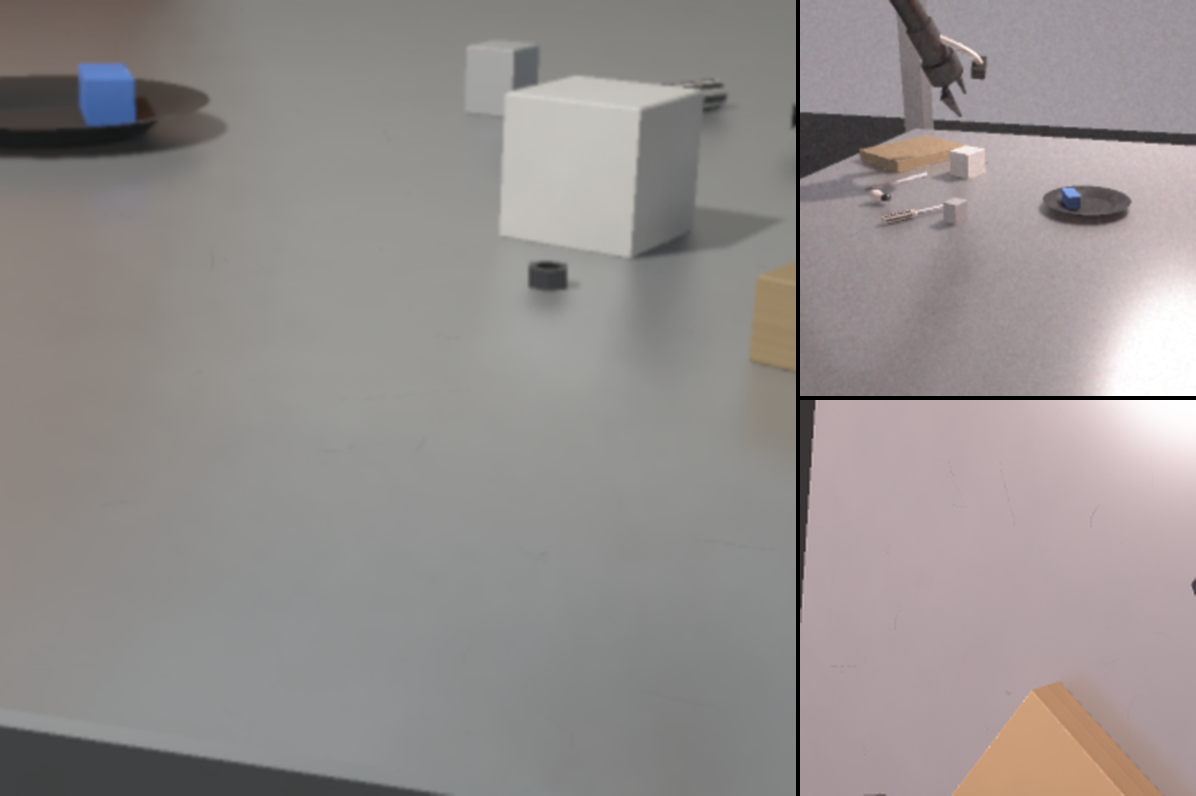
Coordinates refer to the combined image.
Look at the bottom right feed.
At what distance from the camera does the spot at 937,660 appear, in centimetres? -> Approx. 30.7 cm
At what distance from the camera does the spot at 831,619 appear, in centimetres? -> Approx. 37.7 cm
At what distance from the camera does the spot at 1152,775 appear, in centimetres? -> Approx. 21.4 cm
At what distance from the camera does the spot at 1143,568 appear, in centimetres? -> Approx. 21.6 cm
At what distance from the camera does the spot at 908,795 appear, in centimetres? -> Approx. 33.2 cm
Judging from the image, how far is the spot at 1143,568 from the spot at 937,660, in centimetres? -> Approx. 14.8 cm
